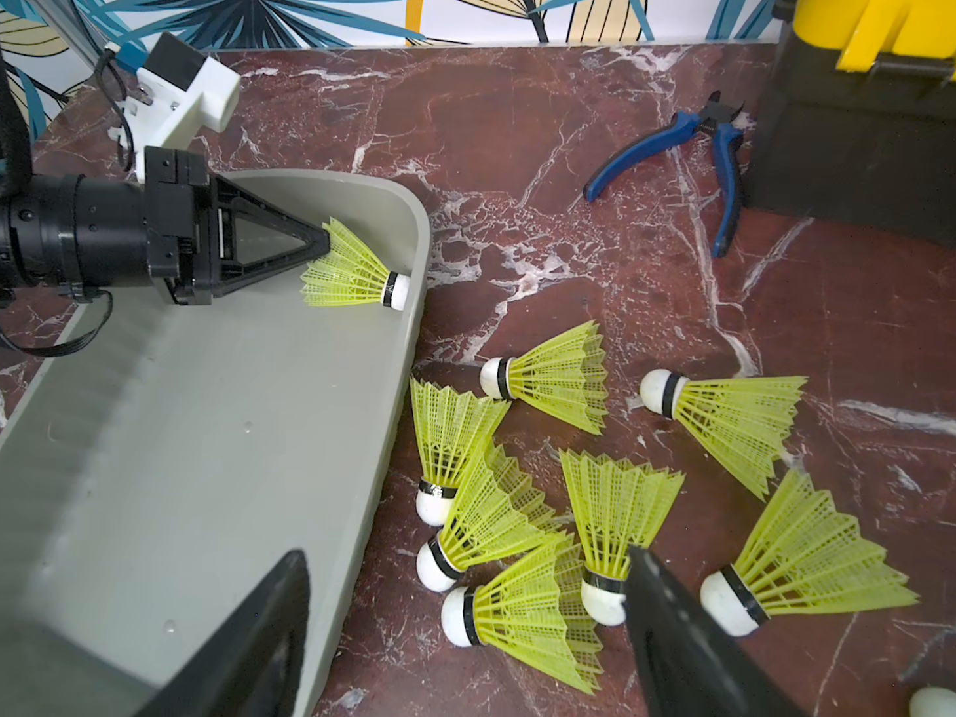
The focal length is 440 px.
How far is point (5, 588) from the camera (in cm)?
28.4
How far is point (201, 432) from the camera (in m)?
0.330
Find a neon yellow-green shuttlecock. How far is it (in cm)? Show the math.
Pixel: (455, 419)
Edge pixels: (427, 523), (459, 394)
Span in pixels = sqrt((459 - 427)**2 + (523 - 394)**2) = 133 px
Real span ~ 7.4 cm
Distance from the camera = focal length * real span / span in pixels = 440 * 7.4 / 133 = 24.5 cm
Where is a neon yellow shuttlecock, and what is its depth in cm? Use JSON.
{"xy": [804, 569], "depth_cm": 20.0}
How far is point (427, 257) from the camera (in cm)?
29.0
